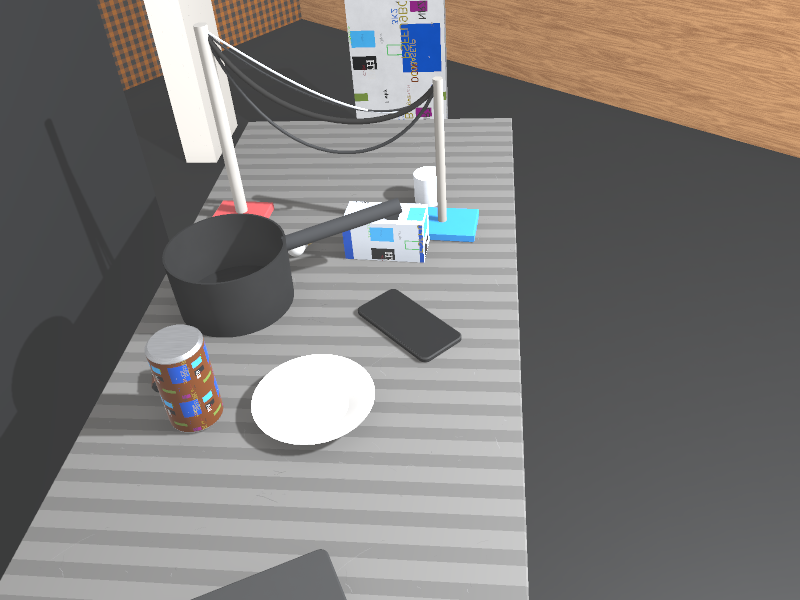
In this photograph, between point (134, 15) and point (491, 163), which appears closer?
point (491, 163)

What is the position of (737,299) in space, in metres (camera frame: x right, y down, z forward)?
(1.001, -0.001, 2.294)

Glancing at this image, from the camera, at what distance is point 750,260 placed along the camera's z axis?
2.435 meters

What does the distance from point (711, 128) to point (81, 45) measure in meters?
2.477

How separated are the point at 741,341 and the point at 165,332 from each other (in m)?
1.759

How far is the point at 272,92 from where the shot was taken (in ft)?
12.025

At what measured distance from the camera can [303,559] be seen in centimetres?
77.5

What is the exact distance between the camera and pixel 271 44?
415.4cm

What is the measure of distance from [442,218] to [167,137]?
2.468 metres

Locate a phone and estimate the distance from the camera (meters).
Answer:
[409,325], 1.048 meters

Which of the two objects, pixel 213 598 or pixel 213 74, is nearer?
pixel 213 598

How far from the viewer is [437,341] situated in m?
1.020

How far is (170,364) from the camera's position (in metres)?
0.856

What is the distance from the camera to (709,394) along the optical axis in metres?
2.009

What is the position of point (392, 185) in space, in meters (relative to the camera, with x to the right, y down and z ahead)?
(-0.013, -0.201, 1.354)

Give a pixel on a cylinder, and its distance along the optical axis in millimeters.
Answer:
[425,186], 1267 millimeters

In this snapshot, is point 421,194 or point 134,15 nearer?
point 421,194

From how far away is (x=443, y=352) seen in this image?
1.012m

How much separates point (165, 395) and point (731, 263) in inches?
80.04
